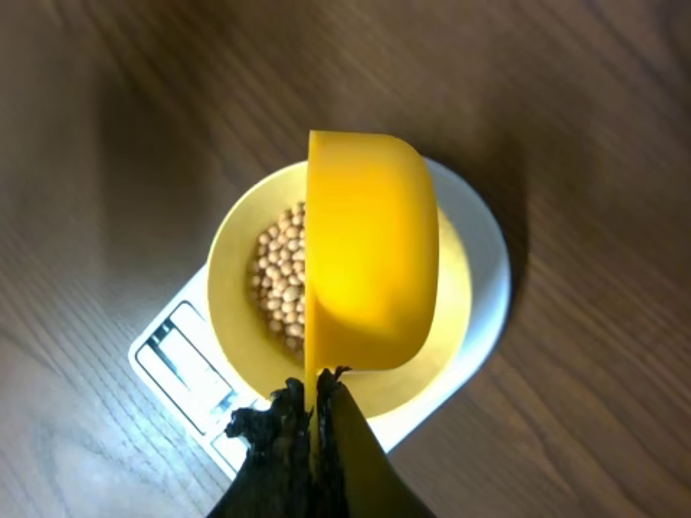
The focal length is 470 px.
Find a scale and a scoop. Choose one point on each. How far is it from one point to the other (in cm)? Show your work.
Scale: at (179, 361), depth ≈ 28.8 cm
Scoop: at (370, 202), depth ≈ 10.3 cm
Offset across the image ≈ 11.8 cm
Depth offset = 28.8 - 10.3 = 18.5 cm
Total distance = sqrt(offset across the image^2 + depth offset^2) = sqrt(11.8^2 + 18.5^2) = 21.9 cm
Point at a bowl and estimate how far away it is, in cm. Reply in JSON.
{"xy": [383, 389], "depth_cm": 22.3}
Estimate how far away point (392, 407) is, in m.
0.20
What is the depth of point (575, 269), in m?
0.27
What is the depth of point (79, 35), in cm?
32.1
